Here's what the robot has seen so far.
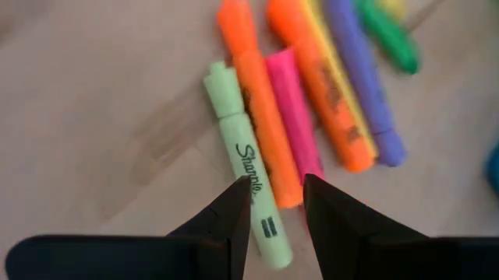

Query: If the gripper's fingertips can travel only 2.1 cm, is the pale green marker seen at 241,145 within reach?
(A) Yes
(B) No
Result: B
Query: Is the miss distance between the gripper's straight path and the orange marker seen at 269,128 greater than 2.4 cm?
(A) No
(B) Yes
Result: A
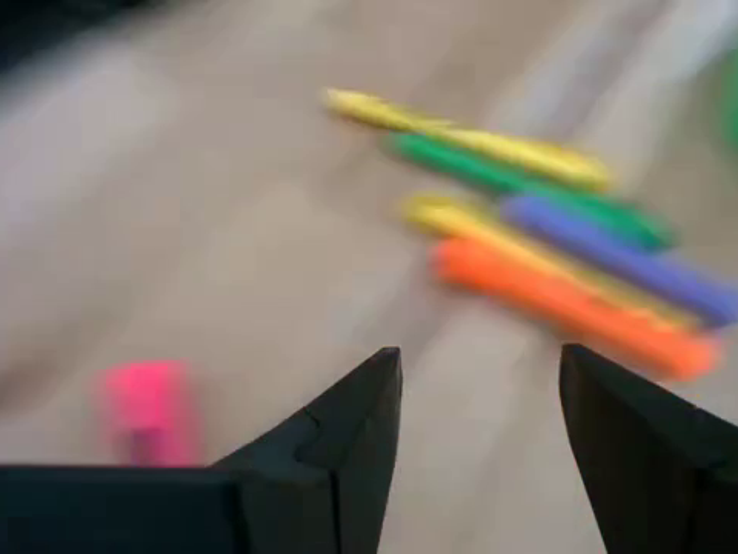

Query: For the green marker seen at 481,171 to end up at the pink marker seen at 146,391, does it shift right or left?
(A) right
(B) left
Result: B
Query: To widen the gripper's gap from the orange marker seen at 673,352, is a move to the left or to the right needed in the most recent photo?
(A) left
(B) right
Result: A
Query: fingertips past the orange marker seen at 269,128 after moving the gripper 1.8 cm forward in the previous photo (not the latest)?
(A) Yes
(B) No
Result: B
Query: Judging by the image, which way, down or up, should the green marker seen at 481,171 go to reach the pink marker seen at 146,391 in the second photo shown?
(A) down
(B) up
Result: A
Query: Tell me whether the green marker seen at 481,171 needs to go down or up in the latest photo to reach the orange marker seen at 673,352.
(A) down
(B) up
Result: A
